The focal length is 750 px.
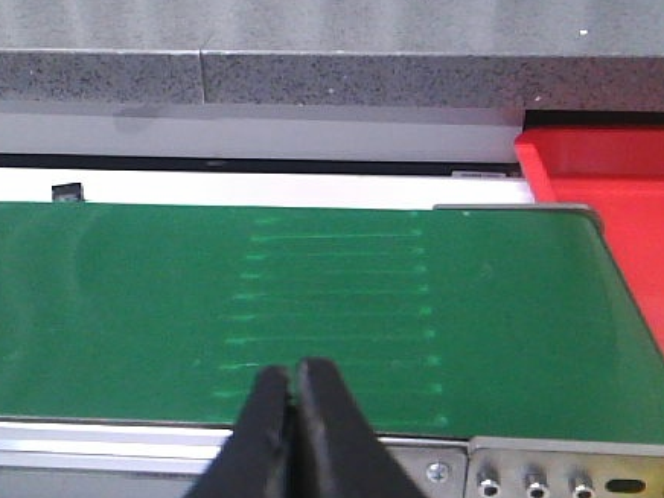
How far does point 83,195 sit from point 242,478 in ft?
1.540

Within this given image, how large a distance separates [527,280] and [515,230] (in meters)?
0.040

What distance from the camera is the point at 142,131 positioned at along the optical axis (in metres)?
0.557

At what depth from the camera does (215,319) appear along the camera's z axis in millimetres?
298

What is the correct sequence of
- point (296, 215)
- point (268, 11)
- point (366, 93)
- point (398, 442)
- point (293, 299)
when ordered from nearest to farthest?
point (398, 442)
point (293, 299)
point (296, 215)
point (366, 93)
point (268, 11)

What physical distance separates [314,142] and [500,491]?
35.3 centimetres

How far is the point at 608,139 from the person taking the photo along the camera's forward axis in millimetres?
523

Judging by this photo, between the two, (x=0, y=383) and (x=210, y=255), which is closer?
(x=0, y=383)

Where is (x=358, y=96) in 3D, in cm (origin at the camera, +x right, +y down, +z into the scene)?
(1.8, -10.4, 51.0)

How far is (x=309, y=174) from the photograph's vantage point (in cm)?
55.9

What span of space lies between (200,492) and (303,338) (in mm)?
210

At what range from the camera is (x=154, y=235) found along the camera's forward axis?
0.351 meters

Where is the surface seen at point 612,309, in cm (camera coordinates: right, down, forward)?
(11.0, 2.4, 30.4)

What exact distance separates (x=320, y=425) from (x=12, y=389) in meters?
0.205

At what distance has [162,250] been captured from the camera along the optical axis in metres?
0.339

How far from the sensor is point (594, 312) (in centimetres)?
30.2

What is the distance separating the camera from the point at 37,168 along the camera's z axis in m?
0.577

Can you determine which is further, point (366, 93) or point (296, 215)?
point (366, 93)

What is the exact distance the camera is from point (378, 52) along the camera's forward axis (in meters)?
0.497

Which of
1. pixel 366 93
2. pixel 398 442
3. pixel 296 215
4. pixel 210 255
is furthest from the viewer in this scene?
pixel 366 93

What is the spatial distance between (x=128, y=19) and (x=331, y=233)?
1.057 ft

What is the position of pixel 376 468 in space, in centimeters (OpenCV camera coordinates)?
(0.5, 2.4, 8.4)
